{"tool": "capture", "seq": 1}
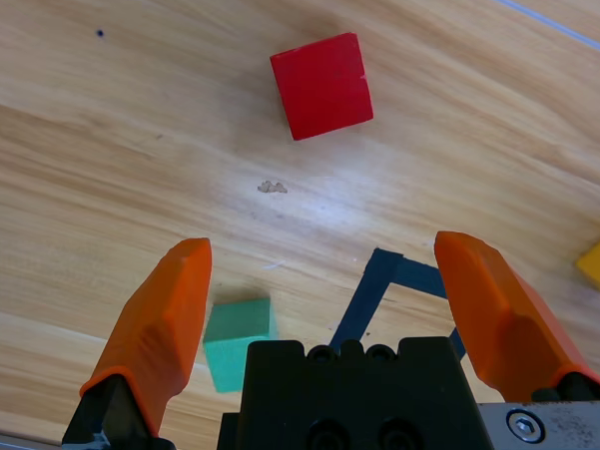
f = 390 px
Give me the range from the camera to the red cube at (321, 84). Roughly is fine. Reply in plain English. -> In this image, the depth of the red cube at (321, 84) is roughly 180mm.
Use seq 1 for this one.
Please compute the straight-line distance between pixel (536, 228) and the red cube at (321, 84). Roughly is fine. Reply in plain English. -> A straight line from pixel (536, 228) to the red cube at (321, 84) would be 179mm long.
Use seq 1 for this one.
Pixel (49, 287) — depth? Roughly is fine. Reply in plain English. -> The estimated depth of pixel (49, 287) from the camera is 258mm.
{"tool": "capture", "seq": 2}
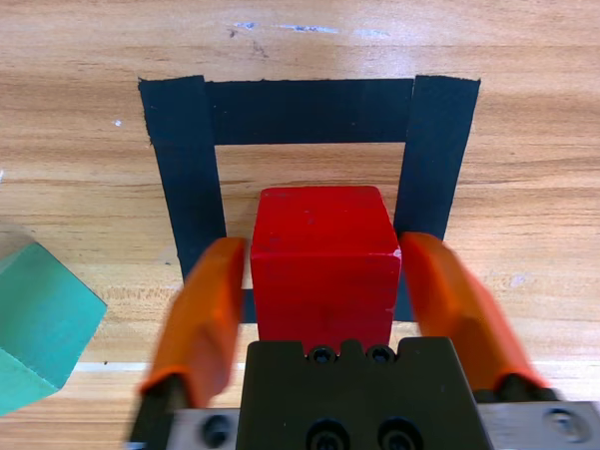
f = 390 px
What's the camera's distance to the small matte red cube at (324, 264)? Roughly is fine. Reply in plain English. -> The small matte red cube at (324, 264) appears at a camera distance of 103mm.
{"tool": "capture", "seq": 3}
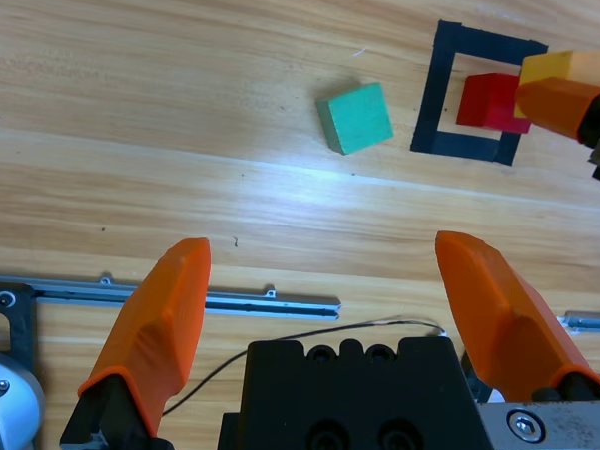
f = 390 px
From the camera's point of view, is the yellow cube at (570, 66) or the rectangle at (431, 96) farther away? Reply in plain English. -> In terms of distance to the camera, between the rectangle at (431, 96) and the yellow cube at (570, 66) the larger belongs to the rectangle.
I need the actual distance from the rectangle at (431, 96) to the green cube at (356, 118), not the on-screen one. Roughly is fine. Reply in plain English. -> The estimated distance from the green cube at (356, 118) to the rectangle at (431, 96) is 88mm.
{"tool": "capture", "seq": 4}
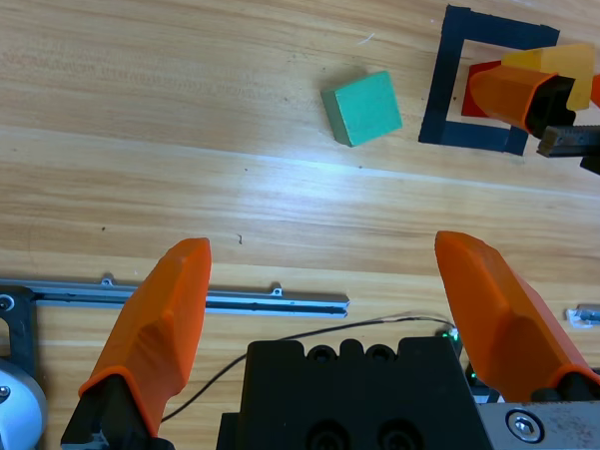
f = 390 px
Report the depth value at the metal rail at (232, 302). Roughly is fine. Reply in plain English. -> From the viewpoint of this photo, the metal rail at (232, 302) is 322mm away.
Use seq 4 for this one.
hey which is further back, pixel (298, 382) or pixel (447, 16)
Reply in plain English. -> Of pixel (298, 382) and pixel (447, 16), the more remote from the camera is pixel (447, 16).
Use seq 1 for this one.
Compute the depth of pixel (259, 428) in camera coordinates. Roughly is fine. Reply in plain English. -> From the lens, pixel (259, 428) is about 55mm away.
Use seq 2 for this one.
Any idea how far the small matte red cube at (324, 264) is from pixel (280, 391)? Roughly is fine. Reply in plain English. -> The direct distance between the small matte red cube at (324, 264) and pixel (280, 391) works out to 46mm.
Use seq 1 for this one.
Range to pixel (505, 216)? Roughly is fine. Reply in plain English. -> From where the picture was taken, pixel (505, 216) is about 252mm away.
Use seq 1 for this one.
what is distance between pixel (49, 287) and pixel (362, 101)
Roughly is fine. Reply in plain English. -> Between pixel (49, 287) and pixel (362, 101), the distance is 231mm.
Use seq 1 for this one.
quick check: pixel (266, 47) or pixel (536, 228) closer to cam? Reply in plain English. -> Weighing pixel (266, 47) against pixel (536, 228) for camera distance, the nearer is pixel (266, 47).
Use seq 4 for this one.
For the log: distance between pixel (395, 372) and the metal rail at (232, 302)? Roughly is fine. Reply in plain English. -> As the crow flies, pixel (395, 372) to the metal rail at (232, 302) is 268mm.
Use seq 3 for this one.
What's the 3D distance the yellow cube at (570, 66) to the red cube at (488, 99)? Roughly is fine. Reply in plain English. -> The direct distance between the yellow cube at (570, 66) and the red cube at (488, 99) works out to 54mm.
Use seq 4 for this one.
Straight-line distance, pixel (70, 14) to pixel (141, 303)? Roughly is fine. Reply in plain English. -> The distance of pixel (70, 14) from pixel (141, 303) is about 246mm.
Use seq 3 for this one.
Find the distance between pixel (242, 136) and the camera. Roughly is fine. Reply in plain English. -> The image puts pixel (242, 136) at a depth of 307mm.
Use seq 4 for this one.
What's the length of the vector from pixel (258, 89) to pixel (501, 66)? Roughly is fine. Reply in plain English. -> The real-world distance between pixel (258, 89) and pixel (501, 66) is approximately 175mm.
